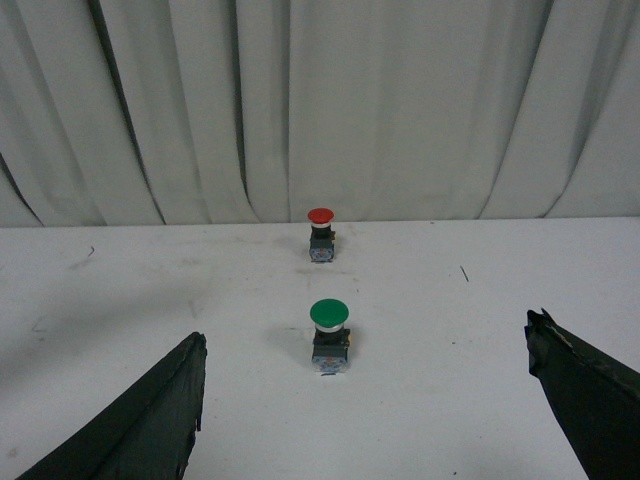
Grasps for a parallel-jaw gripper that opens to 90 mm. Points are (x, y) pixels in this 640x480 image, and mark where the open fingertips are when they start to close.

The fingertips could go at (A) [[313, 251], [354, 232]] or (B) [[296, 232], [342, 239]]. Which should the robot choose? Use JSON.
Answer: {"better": "B", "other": "slips"}

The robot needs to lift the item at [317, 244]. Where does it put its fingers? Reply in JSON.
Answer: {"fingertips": [[302, 232], [341, 231]]}

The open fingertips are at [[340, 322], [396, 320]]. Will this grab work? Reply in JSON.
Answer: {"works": false, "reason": "finger_hits_object"}

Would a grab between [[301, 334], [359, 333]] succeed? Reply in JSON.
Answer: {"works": true}

